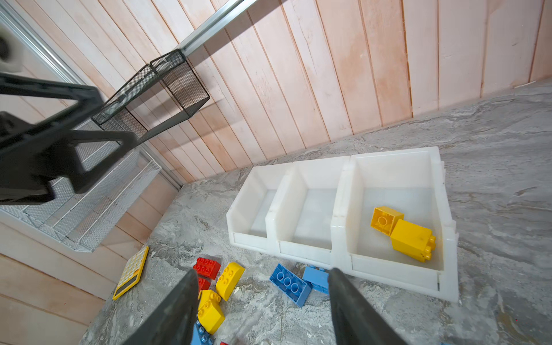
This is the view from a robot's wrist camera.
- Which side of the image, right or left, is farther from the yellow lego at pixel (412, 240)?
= left
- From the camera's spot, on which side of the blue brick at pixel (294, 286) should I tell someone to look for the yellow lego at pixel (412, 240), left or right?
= right
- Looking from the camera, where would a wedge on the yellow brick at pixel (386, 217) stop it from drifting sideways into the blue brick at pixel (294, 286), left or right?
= left
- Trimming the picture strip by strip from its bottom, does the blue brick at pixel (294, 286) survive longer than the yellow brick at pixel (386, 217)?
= no
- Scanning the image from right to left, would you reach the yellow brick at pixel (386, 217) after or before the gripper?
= before
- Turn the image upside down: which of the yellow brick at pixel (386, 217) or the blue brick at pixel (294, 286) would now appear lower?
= the yellow brick
